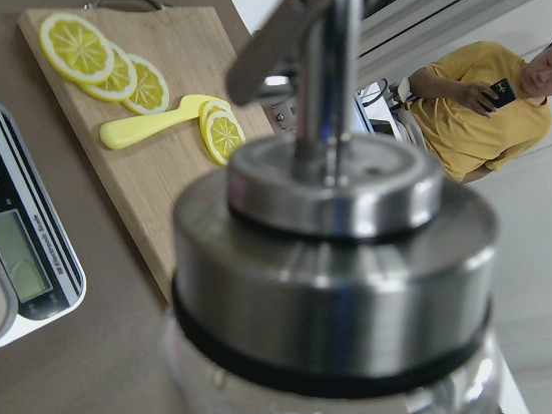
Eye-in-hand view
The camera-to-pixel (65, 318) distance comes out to 30.7cm.
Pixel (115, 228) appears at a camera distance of 35.9cm.
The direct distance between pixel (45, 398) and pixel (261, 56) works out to 24.5cm.
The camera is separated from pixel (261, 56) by 18.8cm.
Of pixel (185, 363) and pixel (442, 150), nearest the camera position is pixel (185, 363).
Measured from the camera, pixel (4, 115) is 29.6cm away.
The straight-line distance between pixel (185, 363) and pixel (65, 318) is 9.9cm.
